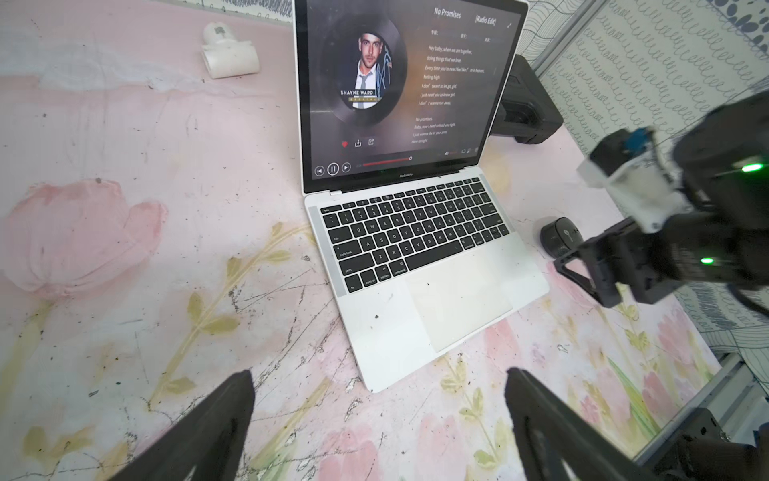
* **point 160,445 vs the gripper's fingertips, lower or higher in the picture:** lower
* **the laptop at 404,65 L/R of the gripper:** right
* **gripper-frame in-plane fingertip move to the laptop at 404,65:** 0.028 metres right; 0.108 metres up
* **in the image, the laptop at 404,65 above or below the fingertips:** above
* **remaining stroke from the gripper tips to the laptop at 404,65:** 0.282 metres
